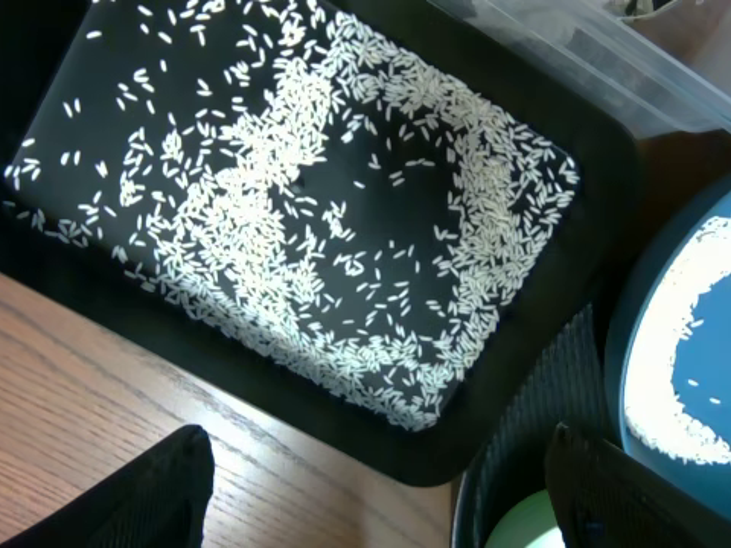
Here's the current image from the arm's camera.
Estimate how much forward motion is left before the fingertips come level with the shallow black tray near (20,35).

0.166 metres.

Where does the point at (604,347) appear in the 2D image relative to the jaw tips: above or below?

Above.

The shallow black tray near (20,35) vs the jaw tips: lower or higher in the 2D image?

Higher.

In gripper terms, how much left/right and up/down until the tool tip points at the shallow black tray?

0.157 metres left / 0.072 metres up.

